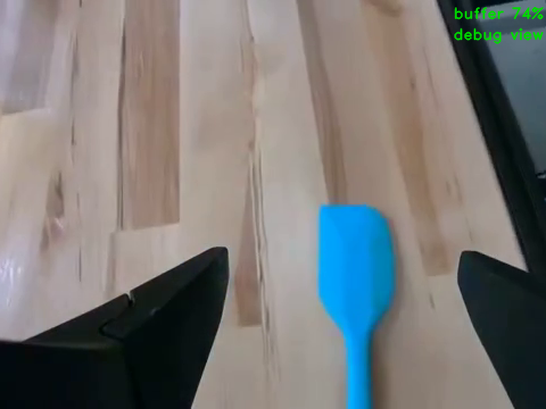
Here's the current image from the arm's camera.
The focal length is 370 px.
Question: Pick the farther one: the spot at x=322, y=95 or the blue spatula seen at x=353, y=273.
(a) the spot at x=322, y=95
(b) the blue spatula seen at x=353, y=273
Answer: (a)

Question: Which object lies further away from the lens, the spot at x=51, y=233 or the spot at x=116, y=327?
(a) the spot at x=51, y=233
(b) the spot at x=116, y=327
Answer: (a)

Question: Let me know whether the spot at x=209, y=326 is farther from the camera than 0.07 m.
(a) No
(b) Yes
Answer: (b)

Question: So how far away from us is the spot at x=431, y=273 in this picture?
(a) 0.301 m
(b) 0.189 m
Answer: (b)

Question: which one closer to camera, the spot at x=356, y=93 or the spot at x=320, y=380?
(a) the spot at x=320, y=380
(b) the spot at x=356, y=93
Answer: (a)

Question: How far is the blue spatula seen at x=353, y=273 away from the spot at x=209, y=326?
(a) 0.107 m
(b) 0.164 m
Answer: (a)

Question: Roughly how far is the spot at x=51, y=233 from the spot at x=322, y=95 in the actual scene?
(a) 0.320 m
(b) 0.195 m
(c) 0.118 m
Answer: (b)

